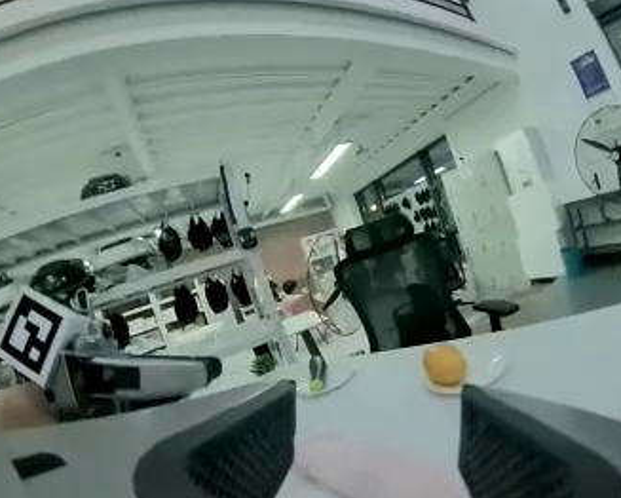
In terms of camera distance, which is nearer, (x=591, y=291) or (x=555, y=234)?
(x=591, y=291)

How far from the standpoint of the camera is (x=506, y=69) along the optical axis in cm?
237.1

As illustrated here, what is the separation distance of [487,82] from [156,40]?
3464 mm

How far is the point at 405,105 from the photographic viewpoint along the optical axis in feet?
11.57

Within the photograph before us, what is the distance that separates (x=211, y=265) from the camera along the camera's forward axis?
4.524 feet

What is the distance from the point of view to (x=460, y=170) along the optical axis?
328.4 centimetres

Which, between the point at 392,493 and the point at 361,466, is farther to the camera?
the point at 361,466

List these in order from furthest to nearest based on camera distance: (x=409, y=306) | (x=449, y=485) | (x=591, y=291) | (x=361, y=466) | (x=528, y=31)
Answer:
(x=528, y=31), (x=591, y=291), (x=409, y=306), (x=361, y=466), (x=449, y=485)

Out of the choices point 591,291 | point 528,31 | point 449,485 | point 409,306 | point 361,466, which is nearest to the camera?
point 449,485

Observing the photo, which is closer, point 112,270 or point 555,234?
point 112,270

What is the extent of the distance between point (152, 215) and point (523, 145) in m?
3.45

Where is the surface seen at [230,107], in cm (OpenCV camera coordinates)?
(-79.8, -134.1, 262.1)

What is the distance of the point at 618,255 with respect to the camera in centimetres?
189.9

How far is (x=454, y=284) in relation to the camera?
10.977 ft

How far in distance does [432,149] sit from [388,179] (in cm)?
110.3

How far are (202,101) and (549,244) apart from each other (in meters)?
3.67

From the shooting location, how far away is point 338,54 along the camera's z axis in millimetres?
1881

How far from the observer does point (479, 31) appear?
7.172 ft

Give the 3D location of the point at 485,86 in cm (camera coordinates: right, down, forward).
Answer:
(209.5, -207.5, 285.7)

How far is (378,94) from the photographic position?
120.47 inches

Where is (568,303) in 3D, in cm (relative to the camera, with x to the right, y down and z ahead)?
(209.1, 45.9, 173.7)

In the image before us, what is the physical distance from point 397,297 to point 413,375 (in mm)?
795

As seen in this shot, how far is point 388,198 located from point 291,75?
3.48 meters
